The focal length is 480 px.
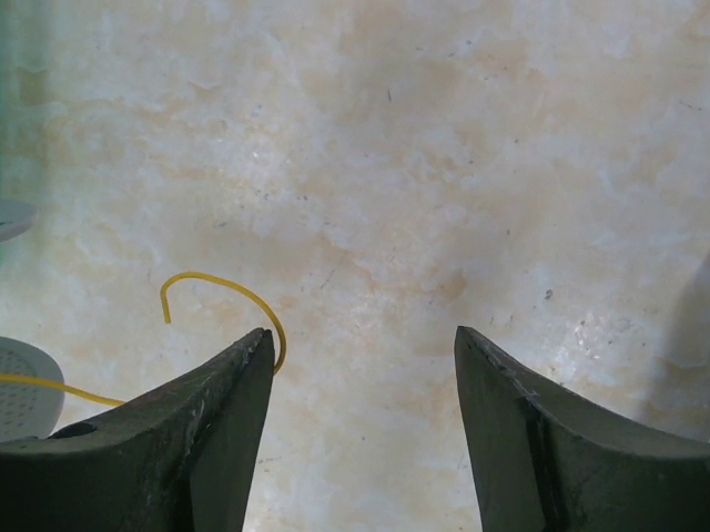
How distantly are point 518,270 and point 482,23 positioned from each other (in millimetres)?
150

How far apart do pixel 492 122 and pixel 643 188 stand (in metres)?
0.095

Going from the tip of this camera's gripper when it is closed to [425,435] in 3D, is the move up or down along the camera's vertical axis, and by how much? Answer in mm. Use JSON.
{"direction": "down", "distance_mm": 90}

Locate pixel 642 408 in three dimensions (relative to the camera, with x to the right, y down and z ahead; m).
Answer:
(0.171, 0.085, 0.274)

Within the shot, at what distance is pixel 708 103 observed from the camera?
0.254 m

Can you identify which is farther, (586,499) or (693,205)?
(693,205)

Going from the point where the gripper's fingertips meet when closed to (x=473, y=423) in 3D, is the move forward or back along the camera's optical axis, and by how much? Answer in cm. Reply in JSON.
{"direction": "back", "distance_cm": 2.6}

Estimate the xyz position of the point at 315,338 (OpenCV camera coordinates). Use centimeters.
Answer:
(-2.6, 4.9, 32.8)

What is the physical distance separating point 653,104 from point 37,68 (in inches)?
16.95

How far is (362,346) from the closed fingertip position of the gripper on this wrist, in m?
0.174

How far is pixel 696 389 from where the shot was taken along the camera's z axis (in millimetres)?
266

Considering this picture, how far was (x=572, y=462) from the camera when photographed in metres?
0.063

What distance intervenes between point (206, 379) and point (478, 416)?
6.5 centimetres

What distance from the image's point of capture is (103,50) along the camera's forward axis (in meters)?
0.357

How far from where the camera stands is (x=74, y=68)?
36.5 centimetres

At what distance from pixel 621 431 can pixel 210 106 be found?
0.330 m

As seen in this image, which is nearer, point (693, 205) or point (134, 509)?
point (134, 509)

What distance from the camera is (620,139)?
0.267m

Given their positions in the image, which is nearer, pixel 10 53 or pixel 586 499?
pixel 586 499

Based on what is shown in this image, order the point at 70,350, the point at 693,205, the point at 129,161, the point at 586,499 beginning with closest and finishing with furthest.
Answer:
the point at 586,499 → the point at 693,205 → the point at 129,161 → the point at 70,350

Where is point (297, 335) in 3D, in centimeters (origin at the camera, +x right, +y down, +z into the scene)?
(-3.9, 4.8, 33.2)

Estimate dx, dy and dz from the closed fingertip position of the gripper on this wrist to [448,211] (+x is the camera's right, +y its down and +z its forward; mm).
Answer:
(56, -56, 148)

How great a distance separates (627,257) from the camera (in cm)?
27.1

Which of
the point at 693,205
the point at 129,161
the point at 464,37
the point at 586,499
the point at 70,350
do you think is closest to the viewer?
the point at 586,499

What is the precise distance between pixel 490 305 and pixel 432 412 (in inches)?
3.17

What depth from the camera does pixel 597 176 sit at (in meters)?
0.272

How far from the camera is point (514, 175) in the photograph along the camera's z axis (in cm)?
28.5
